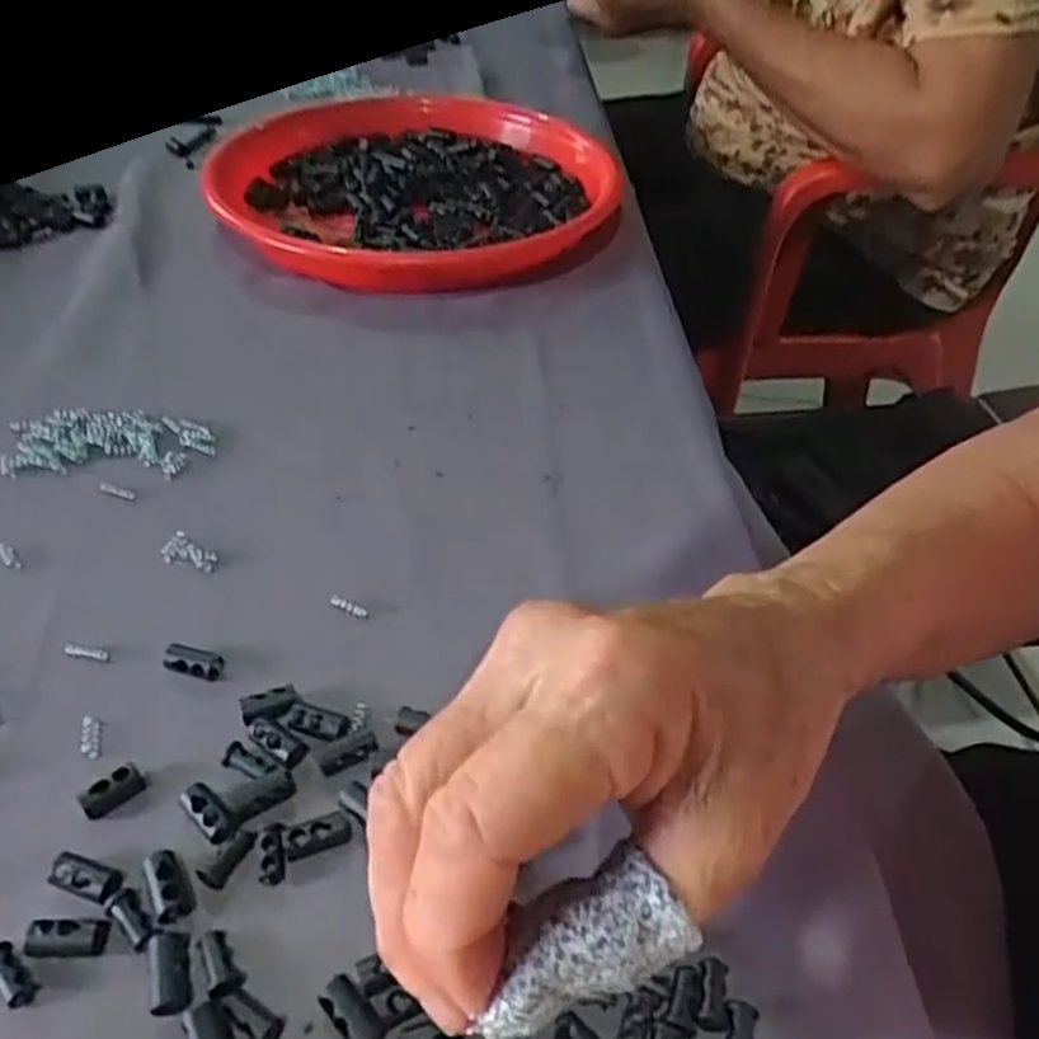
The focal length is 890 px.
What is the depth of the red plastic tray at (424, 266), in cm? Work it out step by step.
Opposite edges: (202, 192), (623, 192)
Actual size: about 26.1 cm
Size in pixels = 623 - 202 = 421 px
Distance = focal length * actual size / size in pixels = 890 * 26.1 / 421 = 55.2 cm
